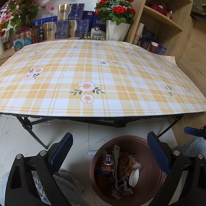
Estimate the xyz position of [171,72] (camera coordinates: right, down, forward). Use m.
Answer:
(0.392, -0.181, 0.439)

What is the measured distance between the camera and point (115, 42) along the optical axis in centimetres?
55.1

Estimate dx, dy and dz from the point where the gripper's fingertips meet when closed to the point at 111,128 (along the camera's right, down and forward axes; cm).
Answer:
(5.3, 15.0, 58.0)

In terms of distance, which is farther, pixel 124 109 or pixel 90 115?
pixel 124 109

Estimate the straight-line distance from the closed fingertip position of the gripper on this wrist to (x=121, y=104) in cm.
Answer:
8.5

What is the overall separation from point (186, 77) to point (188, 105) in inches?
16.53

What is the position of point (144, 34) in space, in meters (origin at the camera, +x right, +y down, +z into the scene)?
(0.400, -0.689, 0.735)

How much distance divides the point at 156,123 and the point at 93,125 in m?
0.579

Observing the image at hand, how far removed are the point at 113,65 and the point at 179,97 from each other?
0.267 meters

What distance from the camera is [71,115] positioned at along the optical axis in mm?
164

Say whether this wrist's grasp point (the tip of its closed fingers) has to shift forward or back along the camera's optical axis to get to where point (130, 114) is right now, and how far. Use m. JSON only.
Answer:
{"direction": "forward", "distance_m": 0.056}

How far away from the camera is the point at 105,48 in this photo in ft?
1.423

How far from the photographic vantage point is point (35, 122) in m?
0.306

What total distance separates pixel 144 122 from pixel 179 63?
0.674 metres

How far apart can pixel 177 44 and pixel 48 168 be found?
100.9 centimetres

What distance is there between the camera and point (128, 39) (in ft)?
1.901

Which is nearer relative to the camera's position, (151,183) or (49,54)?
(151,183)

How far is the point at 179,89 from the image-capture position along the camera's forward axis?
0.316 metres

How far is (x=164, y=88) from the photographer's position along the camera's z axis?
0.286m

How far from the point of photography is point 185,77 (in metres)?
0.496

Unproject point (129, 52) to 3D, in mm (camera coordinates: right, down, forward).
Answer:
(142, -283, 476)

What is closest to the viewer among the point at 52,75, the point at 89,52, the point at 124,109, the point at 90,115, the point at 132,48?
the point at 90,115

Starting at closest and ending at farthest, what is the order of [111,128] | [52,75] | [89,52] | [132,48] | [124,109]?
[124,109], [52,75], [89,52], [132,48], [111,128]

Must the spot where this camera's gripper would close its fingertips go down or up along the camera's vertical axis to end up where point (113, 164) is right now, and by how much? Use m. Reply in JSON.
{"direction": "down", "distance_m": 0.222}

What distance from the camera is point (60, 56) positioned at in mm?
315

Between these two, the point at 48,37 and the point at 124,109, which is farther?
the point at 48,37

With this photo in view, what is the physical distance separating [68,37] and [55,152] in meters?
0.878
